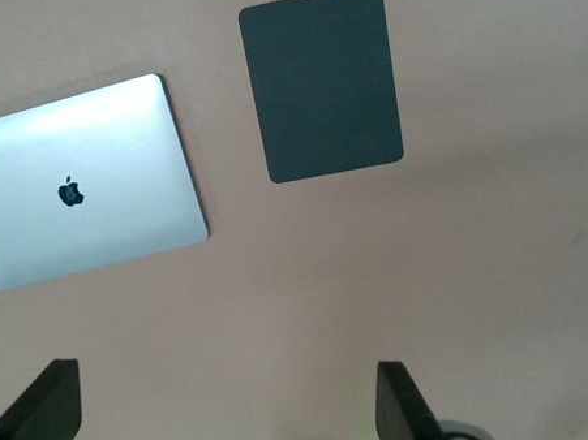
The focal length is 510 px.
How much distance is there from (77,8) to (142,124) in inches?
5.96

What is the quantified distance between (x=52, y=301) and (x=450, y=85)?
0.58 meters

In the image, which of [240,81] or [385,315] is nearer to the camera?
[240,81]

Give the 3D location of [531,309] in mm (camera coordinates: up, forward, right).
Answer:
(-116, 687, 309)

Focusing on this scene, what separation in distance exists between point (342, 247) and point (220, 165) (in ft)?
0.61

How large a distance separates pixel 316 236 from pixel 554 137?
0.31m

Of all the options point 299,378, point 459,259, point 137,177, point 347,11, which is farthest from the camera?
point 299,378

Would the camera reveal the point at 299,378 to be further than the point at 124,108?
Yes

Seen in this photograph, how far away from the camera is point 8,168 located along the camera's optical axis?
60.0 cm

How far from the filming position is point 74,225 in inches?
24.56

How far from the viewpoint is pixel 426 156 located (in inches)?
24.48

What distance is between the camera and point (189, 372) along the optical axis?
0.70m

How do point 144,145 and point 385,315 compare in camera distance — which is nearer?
point 144,145

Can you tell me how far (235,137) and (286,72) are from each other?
0.321ft

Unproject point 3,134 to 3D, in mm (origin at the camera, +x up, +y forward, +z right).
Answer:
(104, 588, -356)

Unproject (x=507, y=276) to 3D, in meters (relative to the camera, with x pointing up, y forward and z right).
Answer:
(-0.072, 0.672, 0.274)

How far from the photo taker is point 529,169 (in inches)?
24.85

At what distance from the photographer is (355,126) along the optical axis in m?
0.61

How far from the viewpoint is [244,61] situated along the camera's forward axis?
1.904ft

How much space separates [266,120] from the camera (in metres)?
0.60

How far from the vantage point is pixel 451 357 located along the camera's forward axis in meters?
0.70

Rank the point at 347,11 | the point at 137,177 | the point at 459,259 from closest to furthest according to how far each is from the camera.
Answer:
the point at 347,11, the point at 137,177, the point at 459,259

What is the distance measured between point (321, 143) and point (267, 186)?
3.31 inches
